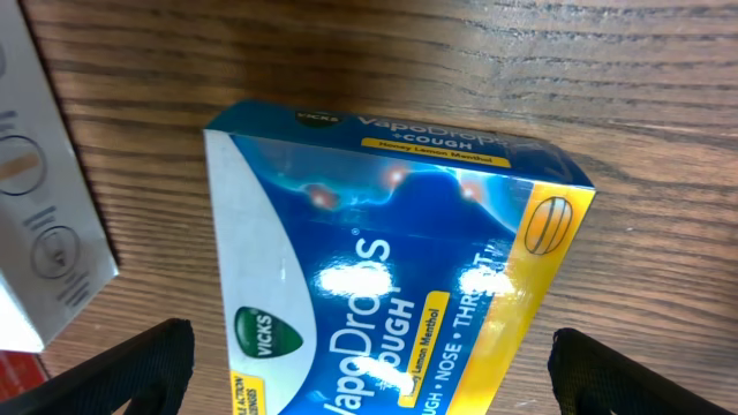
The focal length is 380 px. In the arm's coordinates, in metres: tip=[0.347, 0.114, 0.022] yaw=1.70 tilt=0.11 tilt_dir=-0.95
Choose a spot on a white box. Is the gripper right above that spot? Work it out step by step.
White box: at (58, 263)
Going straight down, the gripper lands at: (367, 332)
Error right in the image: about -0.089 m
Error up in the image: about 0.011 m
Image right, in the arm's axes = (cos(yaw), sin(yaw)) = (cos(1.70), sin(1.70)) = (-0.129, 0.992)
Image up, in the arm's axes = (-sin(yaw), cos(yaw)) = (-0.992, -0.129)
Move = error right * image right + error up * image up = -0.089 * (-0.129, 0.992) + 0.011 * (-0.992, -0.129) = (0.001, -0.090) m
Goal = tip + move = (0.347, 0.114) + (0.001, -0.090) = (0.348, 0.024) m
Distance to move = sqrt(0.001^2 + (-0.090)^2) = 0.090 m
Lined up (within 0.02 m)? 0.090 >= 0.02, so no
